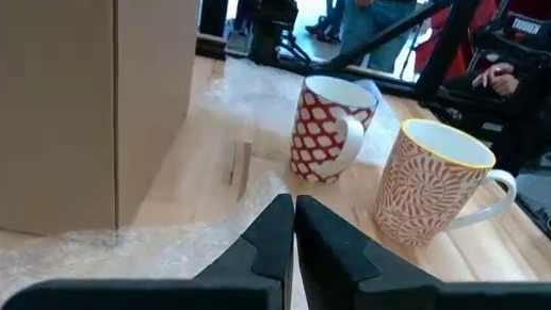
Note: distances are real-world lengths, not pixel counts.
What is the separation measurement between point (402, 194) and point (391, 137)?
25.0cm

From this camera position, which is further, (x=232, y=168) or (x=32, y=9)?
(x=232, y=168)

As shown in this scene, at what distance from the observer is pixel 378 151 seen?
498 millimetres

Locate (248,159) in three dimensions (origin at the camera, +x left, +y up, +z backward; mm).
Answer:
(31, -5, -399)

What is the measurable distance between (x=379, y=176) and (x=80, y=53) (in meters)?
0.36

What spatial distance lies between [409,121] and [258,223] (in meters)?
0.29

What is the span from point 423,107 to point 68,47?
713 mm

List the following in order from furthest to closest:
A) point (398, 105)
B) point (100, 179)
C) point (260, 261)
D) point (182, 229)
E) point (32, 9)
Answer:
point (398, 105), point (182, 229), point (100, 179), point (32, 9), point (260, 261)

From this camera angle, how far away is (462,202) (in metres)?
0.31

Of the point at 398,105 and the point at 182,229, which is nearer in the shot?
the point at 182,229

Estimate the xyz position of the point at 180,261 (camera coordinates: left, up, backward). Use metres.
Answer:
(0.072, -0.080, -0.258)

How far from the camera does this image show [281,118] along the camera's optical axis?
51.3cm

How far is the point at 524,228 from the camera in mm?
423

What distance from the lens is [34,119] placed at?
19.0 centimetres

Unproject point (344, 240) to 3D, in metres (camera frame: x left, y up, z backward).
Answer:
(-0.015, -0.018, -0.074)

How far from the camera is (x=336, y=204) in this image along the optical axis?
0.37 metres

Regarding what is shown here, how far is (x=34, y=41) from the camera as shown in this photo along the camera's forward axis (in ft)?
0.54

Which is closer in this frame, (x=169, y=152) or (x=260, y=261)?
(x=260, y=261)

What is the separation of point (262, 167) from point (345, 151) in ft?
0.32

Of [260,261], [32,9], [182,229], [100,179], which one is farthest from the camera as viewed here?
[182,229]

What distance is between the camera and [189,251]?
267 millimetres

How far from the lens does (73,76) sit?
0.17m

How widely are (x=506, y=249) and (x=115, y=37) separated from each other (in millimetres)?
425
